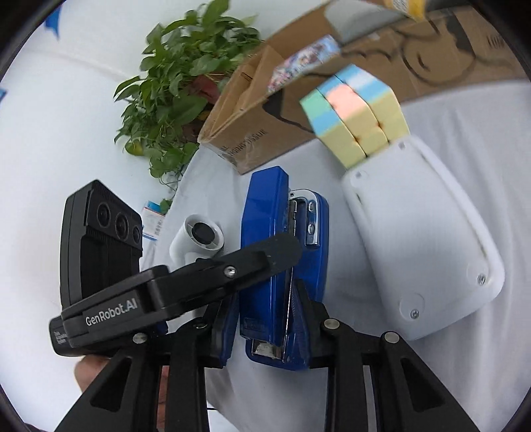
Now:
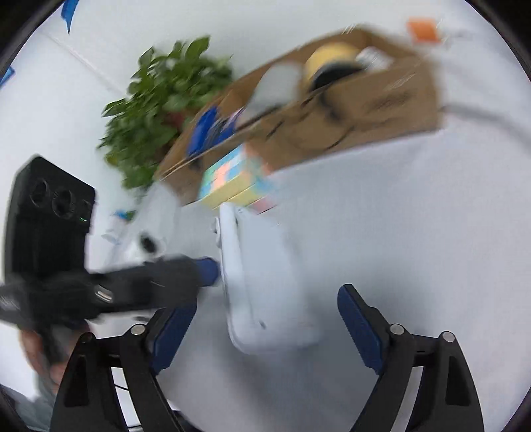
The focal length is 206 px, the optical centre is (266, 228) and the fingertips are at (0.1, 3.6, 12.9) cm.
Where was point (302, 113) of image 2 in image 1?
[429, 34]
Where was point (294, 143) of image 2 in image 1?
[415, 71]
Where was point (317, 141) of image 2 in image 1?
[445, 69]
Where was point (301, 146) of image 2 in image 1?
[422, 76]
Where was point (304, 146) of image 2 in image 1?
[426, 76]
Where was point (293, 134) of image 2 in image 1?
[417, 58]
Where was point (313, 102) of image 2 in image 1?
[441, 23]
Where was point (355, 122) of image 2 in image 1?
[477, 53]
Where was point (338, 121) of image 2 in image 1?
[466, 49]
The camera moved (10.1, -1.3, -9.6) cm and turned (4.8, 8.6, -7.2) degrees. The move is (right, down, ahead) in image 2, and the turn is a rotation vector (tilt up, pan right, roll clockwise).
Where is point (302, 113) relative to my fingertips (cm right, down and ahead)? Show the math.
Same point in image 1: (429, 34)
Lens distortion: too large to triangulate
Estimated depth ≈ 18.9 cm
Right of the camera ≈ 3.8 cm
Down from the camera ≈ -12.0 cm
Offset = (right, down, depth) − fingertips = (3.8, -12.0, 18.9) − (0.1, 3.6, 12.9) = (3.7, -15.6, 6.0) cm
Would the fingertips close on that exact spot? no
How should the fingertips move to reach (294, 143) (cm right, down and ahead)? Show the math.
Same point in image 1: (415, 71)
Lens distortion: too large to triangulate
Estimated depth ≈ 22.3 cm
Right of the camera ≈ 3.3 cm
Down from the camera ≈ -9.8 cm
Offset = (right, down, depth) − fingertips = (3.3, -9.8, 22.3) − (0.1, 3.6, 12.9) = (3.2, -13.4, 9.4) cm
Would the fingertips close on that exact spot? no
